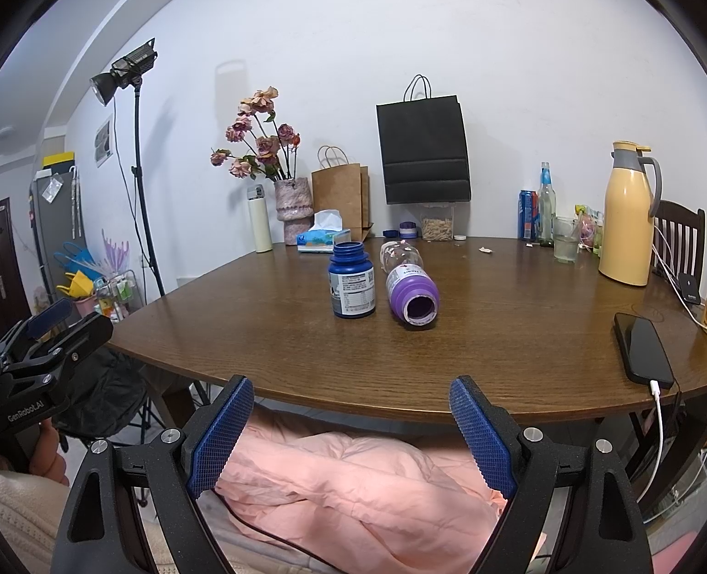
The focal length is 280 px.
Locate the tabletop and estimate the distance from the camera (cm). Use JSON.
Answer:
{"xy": [494, 337], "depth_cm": 30.2}

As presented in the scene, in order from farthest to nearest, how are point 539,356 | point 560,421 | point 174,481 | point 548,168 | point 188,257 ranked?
point 188,257 > point 548,168 > point 539,356 > point 560,421 > point 174,481

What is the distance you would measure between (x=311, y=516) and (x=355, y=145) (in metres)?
0.987

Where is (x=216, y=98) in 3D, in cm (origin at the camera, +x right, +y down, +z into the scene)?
(-61.3, -86.5, 95.4)

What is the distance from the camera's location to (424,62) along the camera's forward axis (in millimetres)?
699

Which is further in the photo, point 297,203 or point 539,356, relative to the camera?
point 297,203

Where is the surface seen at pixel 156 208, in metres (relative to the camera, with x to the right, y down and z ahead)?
(-1.133, -0.469, 1.285)

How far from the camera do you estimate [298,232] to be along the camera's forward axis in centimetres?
96.2

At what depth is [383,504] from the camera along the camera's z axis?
0.590 feet

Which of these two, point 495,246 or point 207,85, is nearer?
point 495,246

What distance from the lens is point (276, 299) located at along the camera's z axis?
492 millimetres

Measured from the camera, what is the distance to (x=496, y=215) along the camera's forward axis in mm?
827

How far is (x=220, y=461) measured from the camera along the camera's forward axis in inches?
2.77

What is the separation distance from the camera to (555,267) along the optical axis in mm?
522

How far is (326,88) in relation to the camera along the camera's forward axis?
2.723 ft

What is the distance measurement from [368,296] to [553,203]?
753 millimetres

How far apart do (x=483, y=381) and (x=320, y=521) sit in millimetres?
204

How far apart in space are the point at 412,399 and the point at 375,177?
830mm

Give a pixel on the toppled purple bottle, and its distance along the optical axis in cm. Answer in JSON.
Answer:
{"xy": [410, 291], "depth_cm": 32.9}
